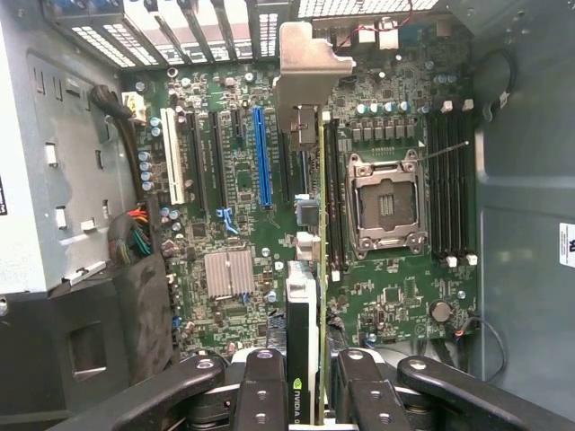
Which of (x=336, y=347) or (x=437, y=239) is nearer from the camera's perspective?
(x=336, y=347)

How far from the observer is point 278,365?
0.330ft

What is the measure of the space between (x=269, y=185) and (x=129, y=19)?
0.552 feet

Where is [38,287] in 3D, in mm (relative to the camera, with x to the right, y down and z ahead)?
(-137, 38, 193)

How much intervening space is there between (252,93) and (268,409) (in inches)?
11.68

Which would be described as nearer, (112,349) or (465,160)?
(112,349)

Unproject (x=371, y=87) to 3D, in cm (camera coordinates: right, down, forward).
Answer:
(8.0, -12.4, 33.1)

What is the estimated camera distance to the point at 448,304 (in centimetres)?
35.5

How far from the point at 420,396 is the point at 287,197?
0.254 m

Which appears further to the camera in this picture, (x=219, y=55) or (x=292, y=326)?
(x=219, y=55)

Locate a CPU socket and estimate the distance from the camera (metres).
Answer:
(387, 204), 0.342 metres

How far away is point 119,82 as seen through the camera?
1.032 ft

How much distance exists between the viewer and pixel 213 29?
0.823 feet

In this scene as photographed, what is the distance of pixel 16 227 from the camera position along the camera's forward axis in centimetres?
18.8

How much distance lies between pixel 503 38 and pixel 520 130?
7.7 centimetres

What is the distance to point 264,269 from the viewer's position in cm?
34.5

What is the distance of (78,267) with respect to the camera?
0.743 ft

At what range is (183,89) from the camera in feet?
1.062
